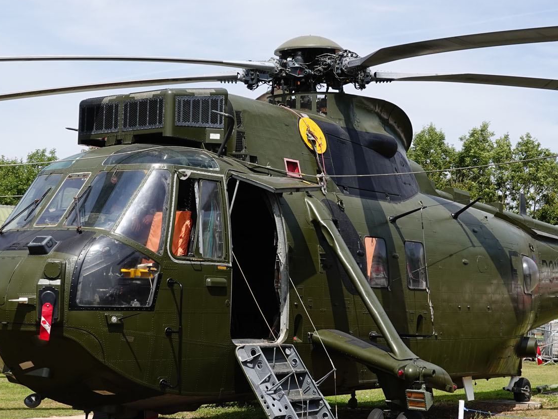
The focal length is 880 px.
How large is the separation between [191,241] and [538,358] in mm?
24534

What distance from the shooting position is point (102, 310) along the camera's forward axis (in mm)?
9737

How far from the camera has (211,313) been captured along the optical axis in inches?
422

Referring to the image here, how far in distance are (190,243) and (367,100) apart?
195 inches

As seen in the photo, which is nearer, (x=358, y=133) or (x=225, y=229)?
(x=225, y=229)

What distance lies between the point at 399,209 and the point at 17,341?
22.5ft

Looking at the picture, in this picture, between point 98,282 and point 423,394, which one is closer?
point 98,282

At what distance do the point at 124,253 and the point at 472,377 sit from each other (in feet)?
27.0

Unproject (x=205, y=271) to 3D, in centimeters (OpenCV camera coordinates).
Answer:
(-88, 74, 1064)

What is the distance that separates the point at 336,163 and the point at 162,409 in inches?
181

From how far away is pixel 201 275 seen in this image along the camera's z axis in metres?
10.6

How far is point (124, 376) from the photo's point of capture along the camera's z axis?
997cm

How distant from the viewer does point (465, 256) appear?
15233mm

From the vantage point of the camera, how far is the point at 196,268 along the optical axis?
1056 cm

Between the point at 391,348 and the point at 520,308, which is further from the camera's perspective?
the point at 520,308

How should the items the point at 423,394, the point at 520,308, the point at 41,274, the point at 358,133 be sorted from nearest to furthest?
the point at 41,274 → the point at 423,394 → the point at 358,133 → the point at 520,308

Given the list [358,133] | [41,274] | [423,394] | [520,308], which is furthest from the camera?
[520,308]

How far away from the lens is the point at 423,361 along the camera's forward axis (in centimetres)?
1186

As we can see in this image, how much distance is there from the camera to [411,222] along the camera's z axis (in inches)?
564

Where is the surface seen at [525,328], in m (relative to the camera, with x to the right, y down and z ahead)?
(4.84, 2.34, 17.15)

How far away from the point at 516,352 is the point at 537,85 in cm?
728

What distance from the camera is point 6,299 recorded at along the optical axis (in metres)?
9.67

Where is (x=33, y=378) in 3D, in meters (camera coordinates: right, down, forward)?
(-2.76, 1.91, 9.98)
